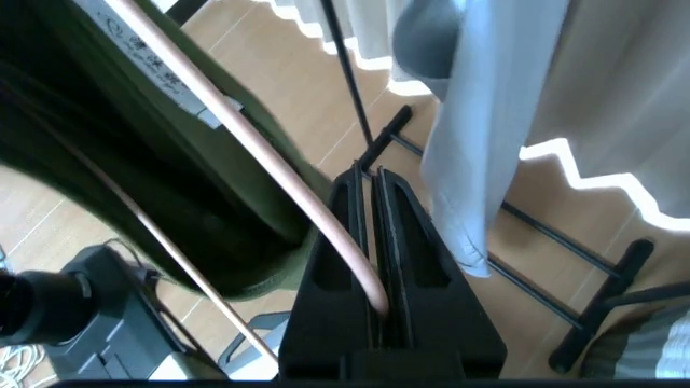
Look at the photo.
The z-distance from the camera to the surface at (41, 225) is 150.9 cm.
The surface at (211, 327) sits 113.3 cm from the camera.
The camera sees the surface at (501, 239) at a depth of 99.0 cm.
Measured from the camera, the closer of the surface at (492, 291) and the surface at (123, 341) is the surface at (123, 341).
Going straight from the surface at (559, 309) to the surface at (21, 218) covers 211.1 cm.
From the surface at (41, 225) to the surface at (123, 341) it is 148.7 cm.
